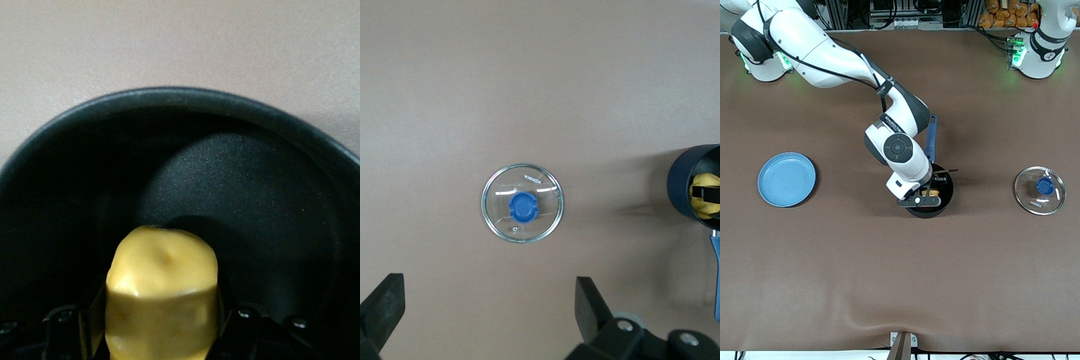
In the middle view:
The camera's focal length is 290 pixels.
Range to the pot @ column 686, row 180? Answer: 53.3 cm.
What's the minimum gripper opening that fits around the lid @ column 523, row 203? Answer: 17.1 cm.
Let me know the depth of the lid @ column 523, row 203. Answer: 56.9 cm.
